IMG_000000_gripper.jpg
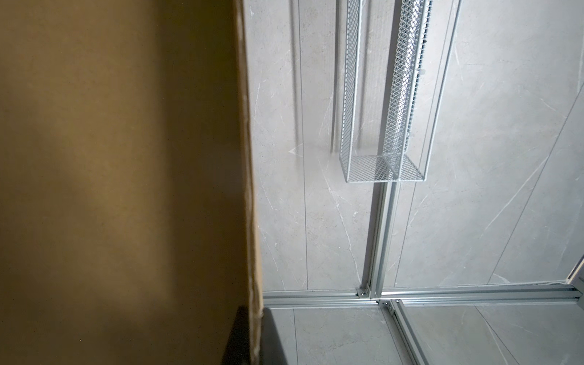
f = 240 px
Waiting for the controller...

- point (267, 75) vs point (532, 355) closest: point (267, 75)
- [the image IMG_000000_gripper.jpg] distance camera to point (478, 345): 0.684 meters
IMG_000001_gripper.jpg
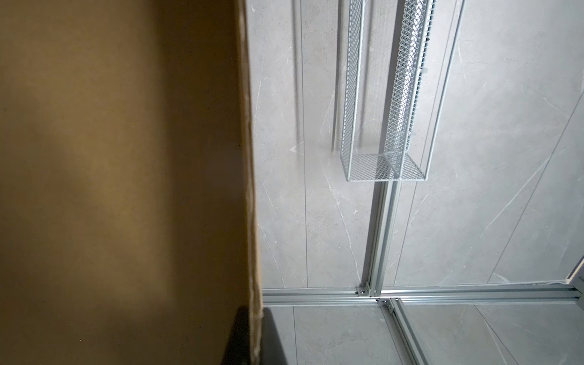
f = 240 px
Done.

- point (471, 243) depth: 0.713 meters
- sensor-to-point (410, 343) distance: 0.660 meters
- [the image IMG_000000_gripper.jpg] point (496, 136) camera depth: 0.573 meters
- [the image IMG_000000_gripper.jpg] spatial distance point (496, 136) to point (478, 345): 0.479 meters
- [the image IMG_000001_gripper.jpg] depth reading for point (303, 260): 0.704 meters
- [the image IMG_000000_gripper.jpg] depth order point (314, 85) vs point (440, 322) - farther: point (440, 322)
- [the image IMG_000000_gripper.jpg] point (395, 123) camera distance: 0.511 meters
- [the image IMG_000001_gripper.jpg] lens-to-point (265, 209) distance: 0.610 meters
